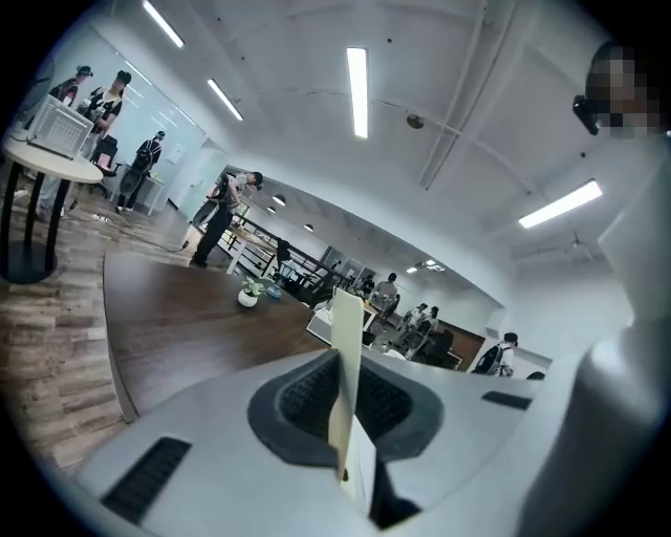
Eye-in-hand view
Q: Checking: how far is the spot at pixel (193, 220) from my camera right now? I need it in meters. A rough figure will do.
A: 1.63 meters
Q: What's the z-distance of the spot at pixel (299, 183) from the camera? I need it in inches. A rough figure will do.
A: 125 inches
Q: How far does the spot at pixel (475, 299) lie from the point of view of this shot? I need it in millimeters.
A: 3214 millimeters
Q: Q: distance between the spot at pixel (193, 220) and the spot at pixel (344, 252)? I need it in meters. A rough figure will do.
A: 3.65 meters
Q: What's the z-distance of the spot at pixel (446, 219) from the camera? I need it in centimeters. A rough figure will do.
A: 260 centimeters
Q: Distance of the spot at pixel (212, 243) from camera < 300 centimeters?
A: yes
